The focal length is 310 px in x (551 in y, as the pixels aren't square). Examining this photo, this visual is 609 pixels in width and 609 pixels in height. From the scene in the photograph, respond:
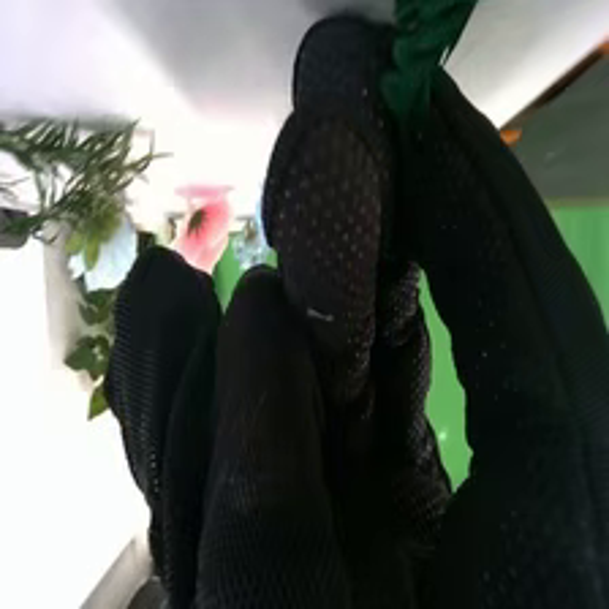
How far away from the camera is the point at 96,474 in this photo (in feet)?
9.65

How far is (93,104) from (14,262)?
121.66 inches

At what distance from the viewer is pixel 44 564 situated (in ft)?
8.59

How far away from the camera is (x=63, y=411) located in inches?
104.64

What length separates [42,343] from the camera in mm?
2495

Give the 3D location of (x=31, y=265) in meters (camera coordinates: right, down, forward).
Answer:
(-2.178, -0.165, 2.401)

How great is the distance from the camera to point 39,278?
2.45m

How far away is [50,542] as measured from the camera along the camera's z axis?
8.659ft

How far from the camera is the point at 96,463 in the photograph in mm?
2936

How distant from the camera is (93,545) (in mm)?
2962

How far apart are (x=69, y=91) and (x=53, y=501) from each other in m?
3.45

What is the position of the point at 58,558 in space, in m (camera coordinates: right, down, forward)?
(-2.204, 1.279, 2.697)

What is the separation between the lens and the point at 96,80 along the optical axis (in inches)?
4.07

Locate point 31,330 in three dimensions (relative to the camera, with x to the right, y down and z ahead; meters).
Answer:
(-2.208, 0.127, 2.434)
